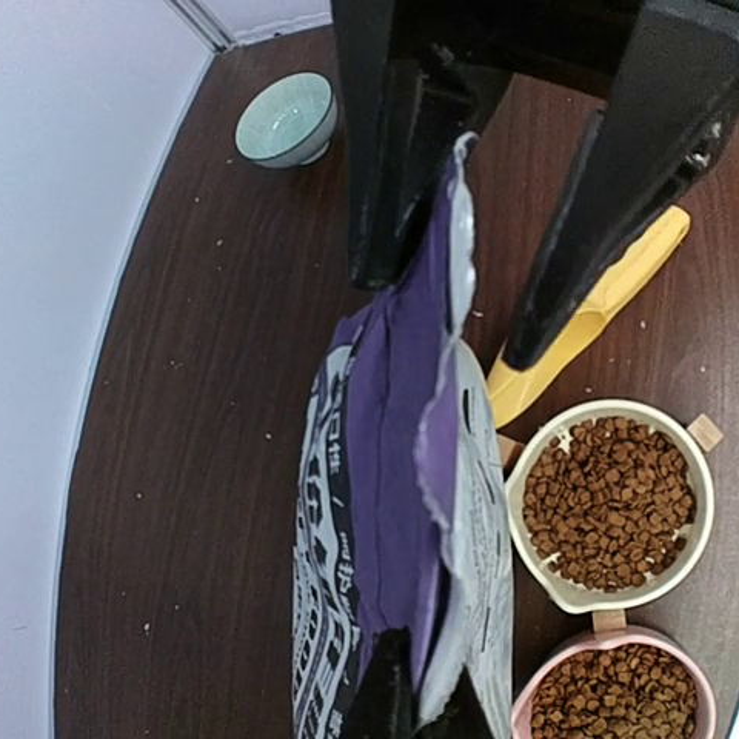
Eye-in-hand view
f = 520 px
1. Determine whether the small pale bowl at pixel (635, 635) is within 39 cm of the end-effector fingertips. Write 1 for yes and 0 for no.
1
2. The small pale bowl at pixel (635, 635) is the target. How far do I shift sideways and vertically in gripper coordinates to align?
right by 12.8 cm, down by 15.2 cm
